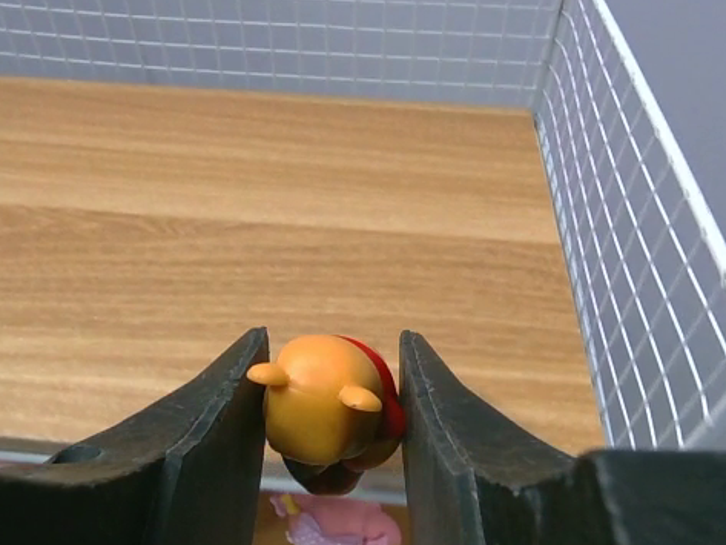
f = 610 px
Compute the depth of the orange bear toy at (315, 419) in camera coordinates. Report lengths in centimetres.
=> Maybe 11.1 centimeters.
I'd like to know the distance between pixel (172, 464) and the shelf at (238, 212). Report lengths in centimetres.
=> Around 16.8 centimeters.
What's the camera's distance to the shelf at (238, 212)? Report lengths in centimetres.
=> I'd estimate 23.1 centimeters.
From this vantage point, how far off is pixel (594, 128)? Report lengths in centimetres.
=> It's about 20.4 centimeters away.
